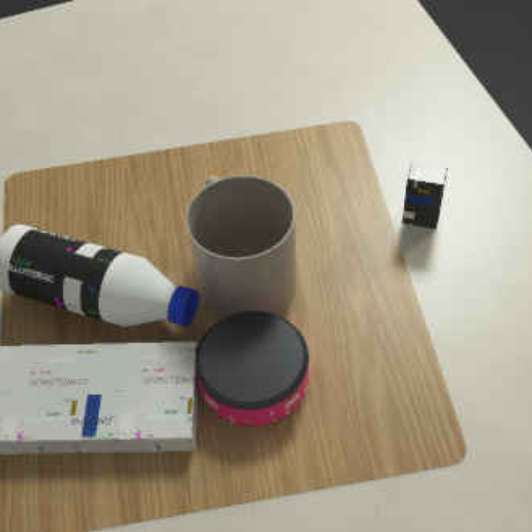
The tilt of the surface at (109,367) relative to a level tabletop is 0°.
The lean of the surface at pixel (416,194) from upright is 0°.
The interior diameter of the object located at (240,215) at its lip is 7.9 cm.
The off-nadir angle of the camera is 37°.
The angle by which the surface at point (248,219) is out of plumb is 0°.
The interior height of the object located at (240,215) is 8.2 cm.
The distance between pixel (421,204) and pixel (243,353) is 20.6 cm.
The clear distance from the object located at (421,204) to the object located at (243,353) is 15.4 cm.
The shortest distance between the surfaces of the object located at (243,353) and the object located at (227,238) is 0.7 cm.
